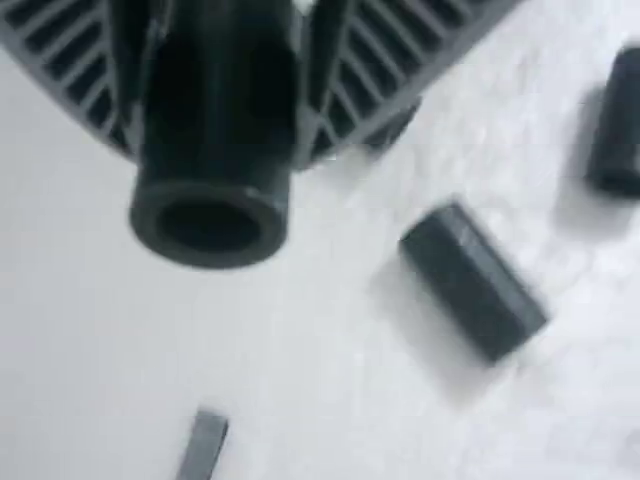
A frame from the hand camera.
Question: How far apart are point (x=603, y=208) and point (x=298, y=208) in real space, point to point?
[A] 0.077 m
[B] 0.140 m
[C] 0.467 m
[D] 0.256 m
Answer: [B] 0.140 m

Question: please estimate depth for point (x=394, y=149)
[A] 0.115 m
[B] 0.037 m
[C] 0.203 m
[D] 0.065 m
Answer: [C] 0.203 m

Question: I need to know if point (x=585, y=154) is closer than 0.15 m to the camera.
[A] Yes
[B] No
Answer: [B] No

